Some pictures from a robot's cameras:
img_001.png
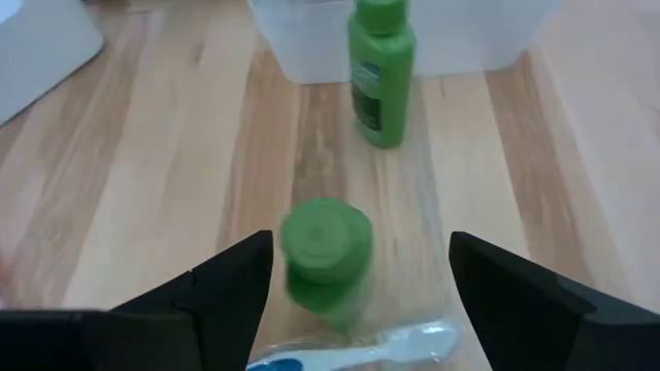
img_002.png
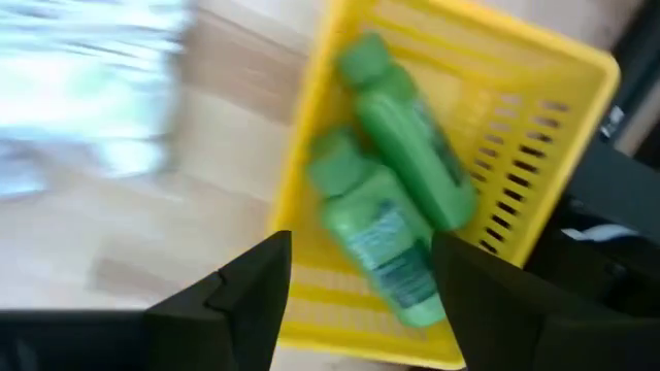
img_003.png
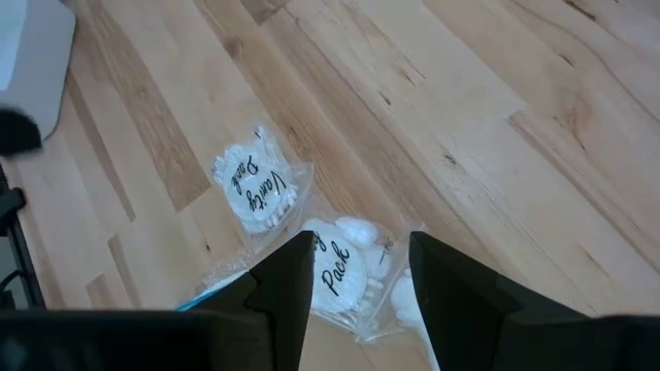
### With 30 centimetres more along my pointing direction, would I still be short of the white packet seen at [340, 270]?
nope

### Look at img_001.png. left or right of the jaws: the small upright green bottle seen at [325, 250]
left

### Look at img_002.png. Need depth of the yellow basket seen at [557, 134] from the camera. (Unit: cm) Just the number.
14.6

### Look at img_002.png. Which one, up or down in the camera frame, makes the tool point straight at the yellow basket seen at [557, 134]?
up

